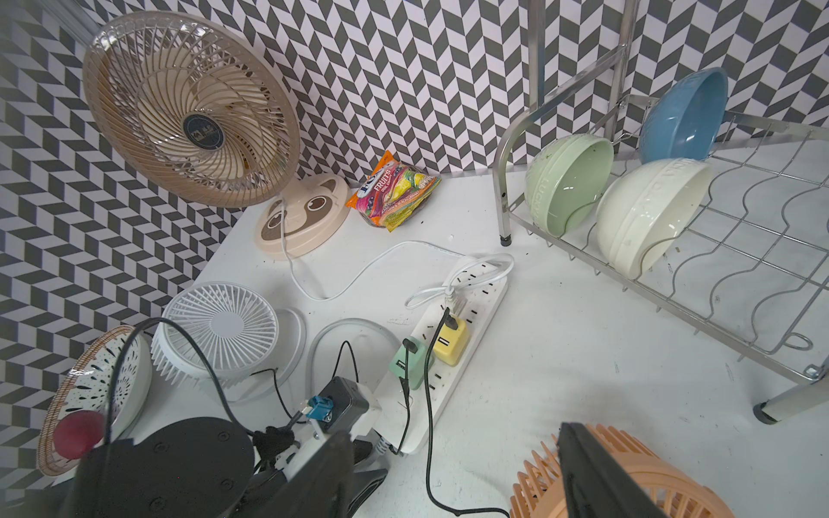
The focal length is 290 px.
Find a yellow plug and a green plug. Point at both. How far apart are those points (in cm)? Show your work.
Yellow plug: pixel (450, 343), depth ≈ 32.7 cm
Green plug: pixel (414, 363), depth ≈ 33.9 cm
Offset in the image plane ≈ 4.7 cm
Depth offset = 33.9 - 32.7 = 1.2 cm
Total distance = sqrt(offset in the image plane^2 + depth offset^2) = sqrt(4.7^2 + 1.2^2) = 4.9 cm
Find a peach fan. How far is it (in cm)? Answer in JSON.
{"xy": [681, 489], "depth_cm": 17.8}
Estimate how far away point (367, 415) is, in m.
0.256
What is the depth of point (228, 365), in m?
0.376
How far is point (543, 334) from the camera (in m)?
0.340
